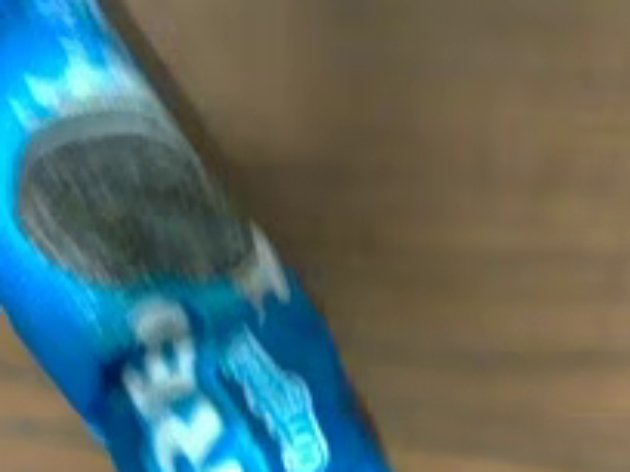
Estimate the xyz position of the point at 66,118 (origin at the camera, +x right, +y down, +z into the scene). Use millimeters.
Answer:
(-46, -21, 181)

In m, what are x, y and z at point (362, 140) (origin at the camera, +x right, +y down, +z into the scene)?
(0.010, -0.021, 0.223)

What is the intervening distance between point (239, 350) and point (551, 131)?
0.309 feet

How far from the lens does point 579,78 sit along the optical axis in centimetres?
23.5

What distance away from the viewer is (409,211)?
22.0cm

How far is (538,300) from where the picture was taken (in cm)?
22.0

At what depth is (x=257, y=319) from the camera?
18.2 cm

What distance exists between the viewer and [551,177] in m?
0.228

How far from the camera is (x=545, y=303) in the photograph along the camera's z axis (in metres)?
0.220

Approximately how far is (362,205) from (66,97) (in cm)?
6.9

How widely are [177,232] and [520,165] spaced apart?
0.085m

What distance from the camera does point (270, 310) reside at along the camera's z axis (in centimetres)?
18.5

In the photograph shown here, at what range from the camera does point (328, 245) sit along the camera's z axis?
0.215 metres

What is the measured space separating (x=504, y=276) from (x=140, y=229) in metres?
0.084

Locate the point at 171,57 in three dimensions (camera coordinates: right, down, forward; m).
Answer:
(-0.032, -0.039, 0.221)

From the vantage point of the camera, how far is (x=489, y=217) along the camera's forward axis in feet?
0.731

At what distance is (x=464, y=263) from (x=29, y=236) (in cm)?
9.4
